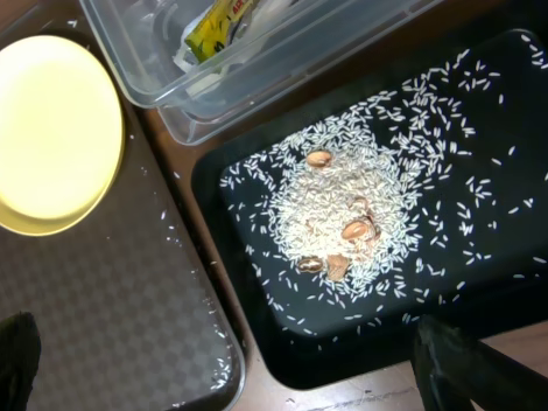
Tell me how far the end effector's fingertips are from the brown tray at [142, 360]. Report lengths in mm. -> 278
